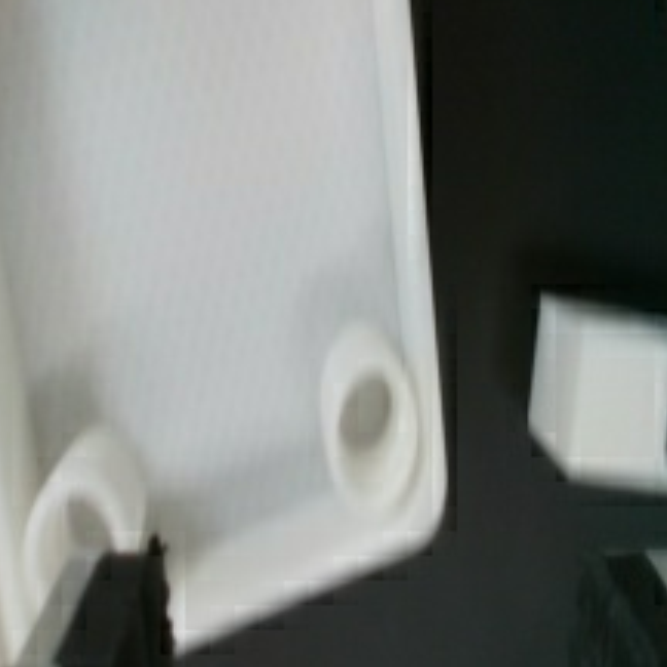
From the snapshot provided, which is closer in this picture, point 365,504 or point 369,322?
point 365,504

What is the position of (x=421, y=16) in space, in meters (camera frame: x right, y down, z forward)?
(0.034, -0.068, 0.186)

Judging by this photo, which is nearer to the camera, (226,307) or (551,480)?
(226,307)

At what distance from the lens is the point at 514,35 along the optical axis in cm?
19.2

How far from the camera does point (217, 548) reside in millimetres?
196

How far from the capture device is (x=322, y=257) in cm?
18.9

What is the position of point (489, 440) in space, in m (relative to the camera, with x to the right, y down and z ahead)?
(0.067, 0.026, 0.210)

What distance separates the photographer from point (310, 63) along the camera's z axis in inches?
7.07

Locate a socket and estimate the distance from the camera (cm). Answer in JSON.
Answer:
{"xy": [369, 415], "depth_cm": 19.8}

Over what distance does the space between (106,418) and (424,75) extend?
14.2 cm

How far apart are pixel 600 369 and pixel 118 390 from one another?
180 millimetres

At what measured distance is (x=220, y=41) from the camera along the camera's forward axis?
17.5 centimetres

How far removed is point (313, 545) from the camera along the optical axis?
187 millimetres

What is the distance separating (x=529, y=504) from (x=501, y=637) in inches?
1.45

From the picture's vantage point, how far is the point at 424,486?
17.6 cm

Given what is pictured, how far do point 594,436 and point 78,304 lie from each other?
193 millimetres

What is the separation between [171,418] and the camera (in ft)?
0.617
